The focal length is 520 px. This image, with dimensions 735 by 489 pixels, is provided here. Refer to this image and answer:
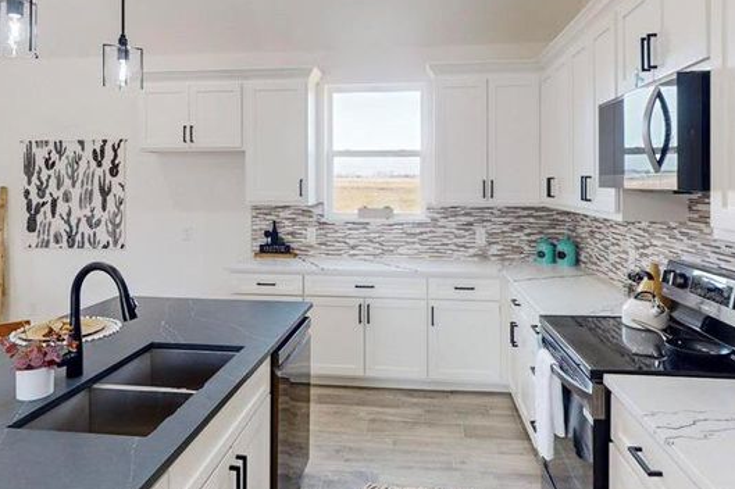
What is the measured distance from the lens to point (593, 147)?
9.46ft

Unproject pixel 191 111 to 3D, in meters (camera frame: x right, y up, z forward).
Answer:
(-1.50, 1.13, 4.12)

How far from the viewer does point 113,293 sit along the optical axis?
16.2ft

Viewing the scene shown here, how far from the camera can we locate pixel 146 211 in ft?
15.3

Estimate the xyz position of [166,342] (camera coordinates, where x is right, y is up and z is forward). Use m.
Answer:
(-0.82, -0.38, 2.07)

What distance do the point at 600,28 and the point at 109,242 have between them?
14.2ft

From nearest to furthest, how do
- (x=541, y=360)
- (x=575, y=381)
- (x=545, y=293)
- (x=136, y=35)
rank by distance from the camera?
(x=575, y=381)
(x=541, y=360)
(x=545, y=293)
(x=136, y=35)

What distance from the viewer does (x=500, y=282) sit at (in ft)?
13.0

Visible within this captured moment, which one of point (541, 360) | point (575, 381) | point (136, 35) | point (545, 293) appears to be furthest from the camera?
point (136, 35)

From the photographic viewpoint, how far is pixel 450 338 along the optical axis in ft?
13.2

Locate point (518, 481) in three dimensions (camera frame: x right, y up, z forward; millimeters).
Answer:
(780, -1228, 3005)

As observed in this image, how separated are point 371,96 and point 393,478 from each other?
3.00 metres

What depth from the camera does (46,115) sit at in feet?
15.0

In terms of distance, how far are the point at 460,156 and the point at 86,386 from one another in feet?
10.4

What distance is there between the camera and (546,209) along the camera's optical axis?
175 inches

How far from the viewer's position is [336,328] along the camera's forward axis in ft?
13.3

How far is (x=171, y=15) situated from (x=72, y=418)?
137 inches

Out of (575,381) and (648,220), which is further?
(648,220)

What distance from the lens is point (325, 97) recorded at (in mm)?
4488

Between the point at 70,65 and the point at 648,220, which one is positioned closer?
the point at 648,220

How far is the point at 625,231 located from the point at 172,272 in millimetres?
3685

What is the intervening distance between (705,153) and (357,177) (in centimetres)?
308
